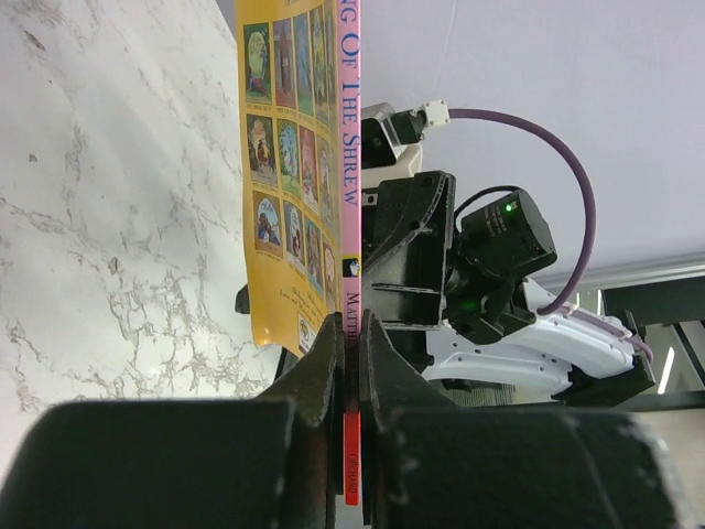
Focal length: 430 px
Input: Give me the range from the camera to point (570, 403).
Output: ~52.8 cm
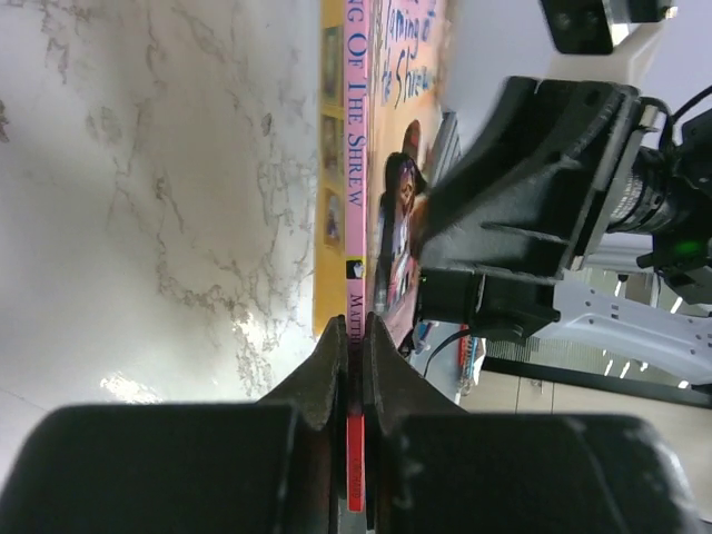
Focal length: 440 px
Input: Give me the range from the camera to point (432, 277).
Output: ~48.8 cm
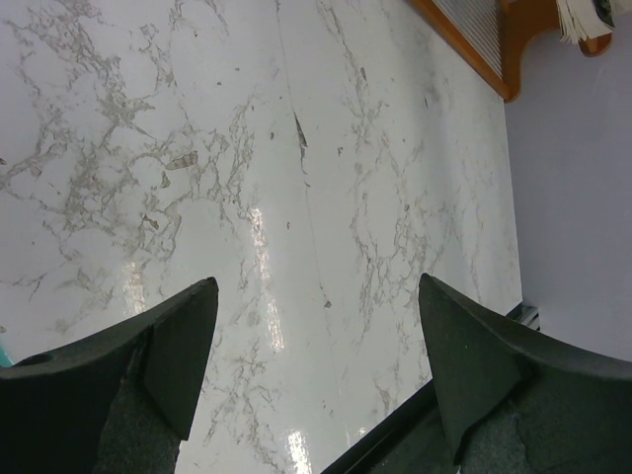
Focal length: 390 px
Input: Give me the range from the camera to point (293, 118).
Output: ~35.1 cm
